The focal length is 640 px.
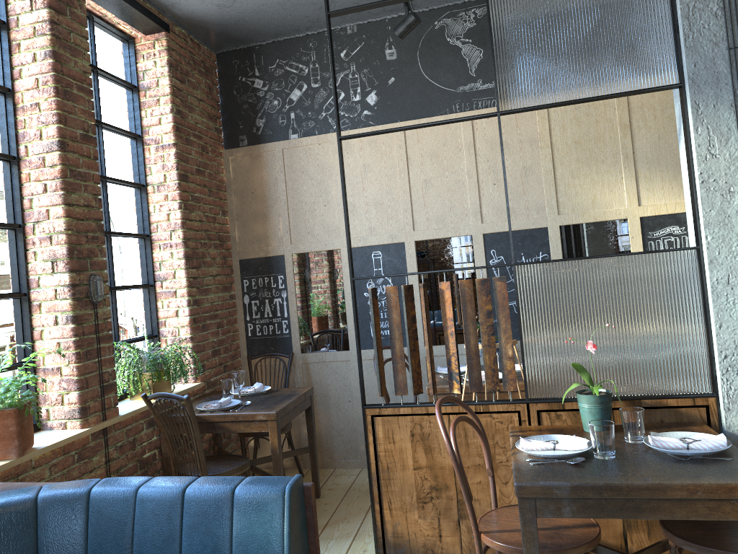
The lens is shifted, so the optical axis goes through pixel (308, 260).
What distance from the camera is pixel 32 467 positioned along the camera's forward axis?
108 inches

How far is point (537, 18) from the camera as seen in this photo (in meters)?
2.76

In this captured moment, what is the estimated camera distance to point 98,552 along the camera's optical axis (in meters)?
2.02

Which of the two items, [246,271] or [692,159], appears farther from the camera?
[246,271]

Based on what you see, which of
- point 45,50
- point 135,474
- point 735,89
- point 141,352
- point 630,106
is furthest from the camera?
point 630,106

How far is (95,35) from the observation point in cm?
401

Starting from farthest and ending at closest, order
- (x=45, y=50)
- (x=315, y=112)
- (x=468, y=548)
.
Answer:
(x=315, y=112), (x=45, y=50), (x=468, y=548)

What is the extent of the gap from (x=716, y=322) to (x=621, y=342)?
0.35m

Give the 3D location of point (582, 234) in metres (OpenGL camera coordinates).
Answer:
(1.86, 0.18, -4.31)

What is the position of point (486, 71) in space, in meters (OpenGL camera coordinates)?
(1.26, 1.34, -4.51)

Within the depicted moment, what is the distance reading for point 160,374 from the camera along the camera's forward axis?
379 cm

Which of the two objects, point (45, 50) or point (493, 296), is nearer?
point (45, 50)

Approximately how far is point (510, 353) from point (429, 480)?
0.68m

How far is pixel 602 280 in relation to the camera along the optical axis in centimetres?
268

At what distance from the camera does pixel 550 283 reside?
2.74 m

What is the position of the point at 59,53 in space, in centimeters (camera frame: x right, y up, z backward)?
(-125, 104, -318)

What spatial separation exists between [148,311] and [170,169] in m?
0.97

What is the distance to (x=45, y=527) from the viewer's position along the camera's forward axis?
2.05 metres

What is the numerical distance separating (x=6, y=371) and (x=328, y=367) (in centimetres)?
240

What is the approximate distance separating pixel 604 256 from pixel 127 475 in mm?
2594

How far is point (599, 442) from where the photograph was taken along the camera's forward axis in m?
2.19

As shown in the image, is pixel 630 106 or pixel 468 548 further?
pixel 630 106

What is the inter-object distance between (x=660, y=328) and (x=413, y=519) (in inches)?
53.0
